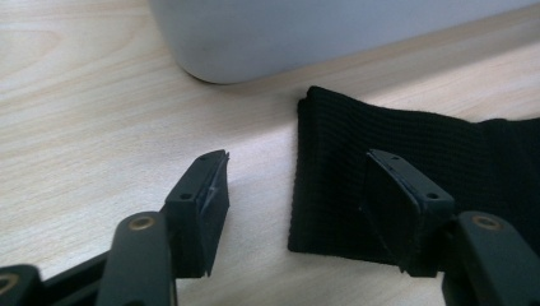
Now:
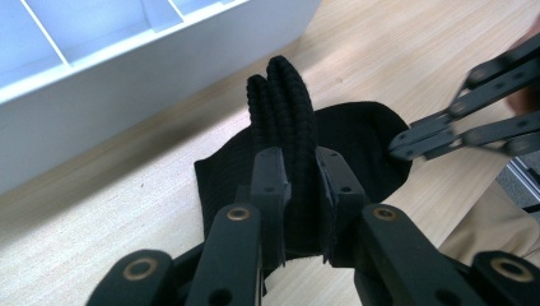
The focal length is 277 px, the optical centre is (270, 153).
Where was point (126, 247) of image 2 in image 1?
hidden
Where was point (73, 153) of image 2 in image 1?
[356, 47]
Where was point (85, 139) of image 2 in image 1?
[383, 30]
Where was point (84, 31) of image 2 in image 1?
out of view
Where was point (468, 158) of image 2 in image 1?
out of view
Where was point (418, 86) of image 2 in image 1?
out of view
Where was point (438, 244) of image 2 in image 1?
out of view
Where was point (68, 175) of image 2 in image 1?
[338, 71]
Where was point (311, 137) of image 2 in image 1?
moved
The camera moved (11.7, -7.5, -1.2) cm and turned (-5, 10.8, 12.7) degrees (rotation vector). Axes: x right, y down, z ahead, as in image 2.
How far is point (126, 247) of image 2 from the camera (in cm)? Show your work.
Same point in image 1: hidden, so can't triangulate
Depth by eye: about 15.9 cm
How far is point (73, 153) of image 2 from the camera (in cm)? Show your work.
Same point in image 1: (356, 47)
Lens distortion: small
With the camera's turn undone = (356, 47) rotated by (5, -10.8, -12.7) degrees = (276, 11)
Parallax in x = 276 - 73 = 203 px
Pixels from centre = 276 - 270 = 6 px
Depth = (focal length * move right - pixels from centre * move ahead) / parallax = (277 * 11.7 - 6 * (-1.2)) / 203 = (3240.9 - (-7.2)) / 203 = 3248.1 / 203 = 16.0 cm
